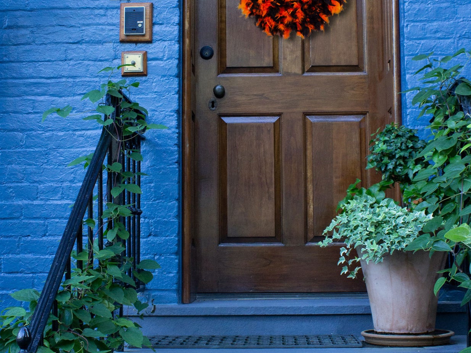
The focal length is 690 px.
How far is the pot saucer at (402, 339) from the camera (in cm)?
273.0
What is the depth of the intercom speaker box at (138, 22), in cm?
343.4
